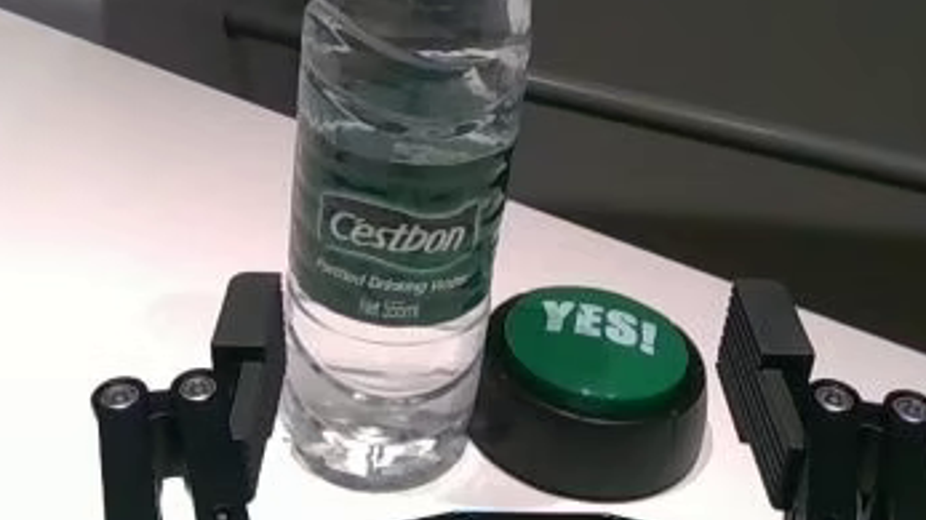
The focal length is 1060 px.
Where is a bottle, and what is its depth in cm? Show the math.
Location: (414, 52)
Opposite edges: (300, 88), (518, 108)
Size in pixels = sqrt((518 - 300)**2 + (108 - 88)**2) = 219 px
Physical size ~ 5.6 cm
Depth = focal length * physical size / size in pixels = 1060 * 5.6 / 219 = 27.1 cm
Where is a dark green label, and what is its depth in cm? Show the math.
Location: (390, 233)
Opposite edges: (295, 220), (491, 243)
Size in pixels = sqrt((491 - 295)**2 + (243 - 220)**2) = 197 px
Physical size ~ 5.4 cm
Depth = focal length * physical size / size in pixels = 1060 * 5.4 / 197 = 29.1 cm
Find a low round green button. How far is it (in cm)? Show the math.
Location: (599, 353)
Opposite edges: (504, 326), (684, 377)
Size in pixels = sqrt((684 - 504)**2 + (377 - 326)**2) = 187 px
Physical size ~ 5.9 cm
Depth = focal length * physical size / size in pixels = 1060 * 5.9 / 187 = 33.4 cm
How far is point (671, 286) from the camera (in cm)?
43.8
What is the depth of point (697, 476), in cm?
34.1
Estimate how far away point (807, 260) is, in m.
0.887
